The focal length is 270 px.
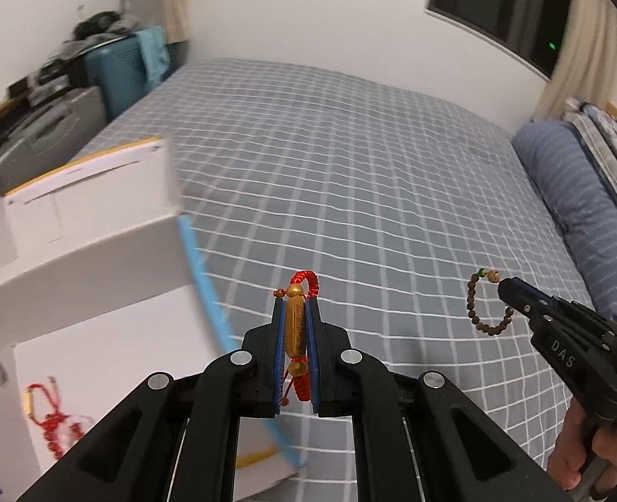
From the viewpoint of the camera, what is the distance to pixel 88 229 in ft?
1.077

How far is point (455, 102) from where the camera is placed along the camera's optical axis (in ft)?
2.929

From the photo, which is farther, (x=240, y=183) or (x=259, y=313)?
(x=240, y=183)

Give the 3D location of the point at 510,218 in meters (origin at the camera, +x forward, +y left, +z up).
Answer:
(0.560, -0.545, 0.083)

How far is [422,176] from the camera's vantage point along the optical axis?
1.919 feet

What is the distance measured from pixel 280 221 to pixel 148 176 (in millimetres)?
238

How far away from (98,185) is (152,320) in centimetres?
25.7

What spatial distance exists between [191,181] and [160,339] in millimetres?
300

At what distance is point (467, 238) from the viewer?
1.533ft

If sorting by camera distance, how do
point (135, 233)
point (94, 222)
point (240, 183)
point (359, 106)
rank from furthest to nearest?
point (359, 106)
point (240, 183)
point (94, 222)
point (135, 233)

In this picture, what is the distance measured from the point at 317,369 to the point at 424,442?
3.8 cm

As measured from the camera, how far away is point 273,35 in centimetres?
79.5

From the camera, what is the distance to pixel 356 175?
53.5cm

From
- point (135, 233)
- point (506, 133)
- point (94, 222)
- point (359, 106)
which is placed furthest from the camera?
point (506, 133)

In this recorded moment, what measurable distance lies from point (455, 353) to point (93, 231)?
57.9 centimetres

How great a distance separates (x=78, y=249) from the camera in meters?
0.171

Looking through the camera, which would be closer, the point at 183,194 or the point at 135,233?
the point at 135,233

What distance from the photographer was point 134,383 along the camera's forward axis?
21.5 centimetres

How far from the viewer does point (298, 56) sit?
33.92 inches

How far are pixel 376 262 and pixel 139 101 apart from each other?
0.880 metres

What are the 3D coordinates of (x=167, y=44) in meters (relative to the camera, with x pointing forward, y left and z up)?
(0.695, 0.541, 0.810)

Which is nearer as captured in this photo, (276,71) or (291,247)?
(291,247)

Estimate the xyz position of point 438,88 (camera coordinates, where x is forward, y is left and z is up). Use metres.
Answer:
(0.869, -0.557, 0.672)
